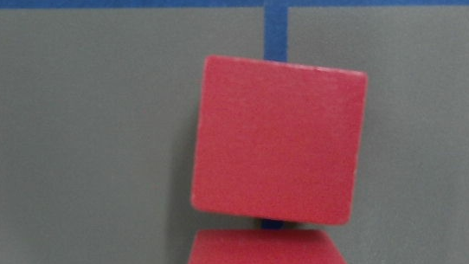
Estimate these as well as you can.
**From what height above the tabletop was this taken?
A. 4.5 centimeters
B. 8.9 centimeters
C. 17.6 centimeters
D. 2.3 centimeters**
C.

